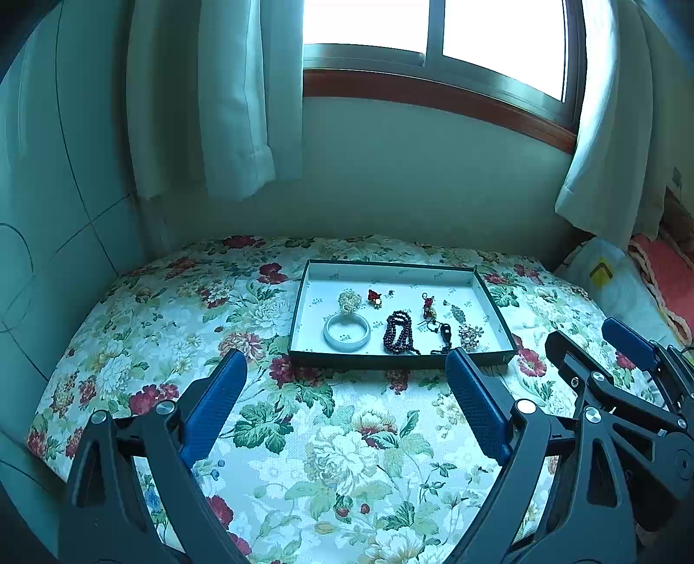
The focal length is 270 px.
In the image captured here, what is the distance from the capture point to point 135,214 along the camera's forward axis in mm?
597

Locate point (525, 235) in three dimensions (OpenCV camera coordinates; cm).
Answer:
(57.3, -14.3, 71.0)

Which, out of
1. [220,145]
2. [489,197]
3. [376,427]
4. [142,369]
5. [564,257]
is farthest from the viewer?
[564,257]

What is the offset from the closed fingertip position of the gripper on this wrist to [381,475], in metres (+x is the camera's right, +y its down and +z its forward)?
(0.038, 0.176, 0.100)

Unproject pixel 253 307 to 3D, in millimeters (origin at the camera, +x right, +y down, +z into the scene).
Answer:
(-158, 46, 432)

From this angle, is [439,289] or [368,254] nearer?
[439,289]

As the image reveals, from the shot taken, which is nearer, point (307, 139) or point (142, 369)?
point (142, 369)

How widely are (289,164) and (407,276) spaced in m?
0.345

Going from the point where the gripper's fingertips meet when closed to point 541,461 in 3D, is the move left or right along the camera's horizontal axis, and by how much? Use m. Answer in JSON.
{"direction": "right", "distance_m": 0.053}

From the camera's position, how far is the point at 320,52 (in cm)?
52.7

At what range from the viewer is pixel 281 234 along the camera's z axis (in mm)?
690

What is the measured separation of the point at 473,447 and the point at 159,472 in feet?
1.079

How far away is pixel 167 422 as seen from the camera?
0.202 feet

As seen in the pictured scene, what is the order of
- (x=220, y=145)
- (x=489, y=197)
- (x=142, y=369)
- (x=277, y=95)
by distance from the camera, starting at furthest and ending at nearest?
1. (x=489, y=197)
2. (x=277, y=95)
3. (x=220, y=145)
4. (x=142, y=369)

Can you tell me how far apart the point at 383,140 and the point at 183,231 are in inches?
24.81

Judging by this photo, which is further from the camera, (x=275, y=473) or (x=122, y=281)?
(x=122, y=281)

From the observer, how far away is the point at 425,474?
0.229 metres

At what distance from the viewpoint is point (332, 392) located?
31.7cm

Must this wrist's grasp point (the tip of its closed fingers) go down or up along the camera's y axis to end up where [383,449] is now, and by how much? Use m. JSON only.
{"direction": "down", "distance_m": 0.156}

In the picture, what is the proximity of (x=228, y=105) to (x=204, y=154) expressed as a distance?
0.335 ft

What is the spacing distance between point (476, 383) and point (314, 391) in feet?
0.877

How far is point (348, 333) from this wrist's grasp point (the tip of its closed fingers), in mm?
271

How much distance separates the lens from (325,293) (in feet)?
1.545

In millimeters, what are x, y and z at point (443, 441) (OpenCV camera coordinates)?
(115, 193, 261)

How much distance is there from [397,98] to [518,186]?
42.5cm

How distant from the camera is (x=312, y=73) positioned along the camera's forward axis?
0.476 meters

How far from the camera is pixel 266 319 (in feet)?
1.352
